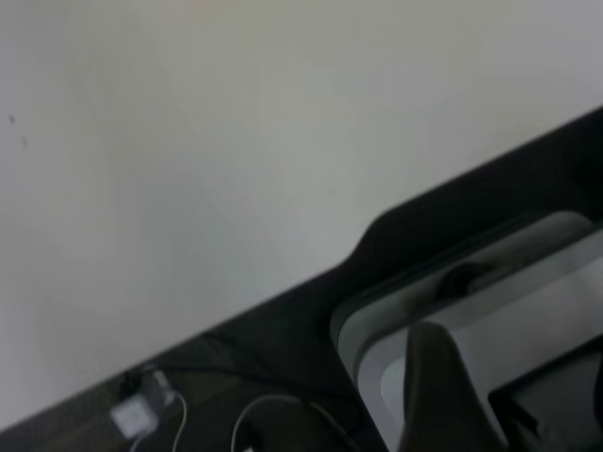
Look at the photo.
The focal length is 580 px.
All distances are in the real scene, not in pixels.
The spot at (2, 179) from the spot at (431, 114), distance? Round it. I'd say 37 centimeters.
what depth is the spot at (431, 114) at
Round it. Maybe 52 centimeters.
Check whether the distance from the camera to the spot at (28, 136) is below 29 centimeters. no
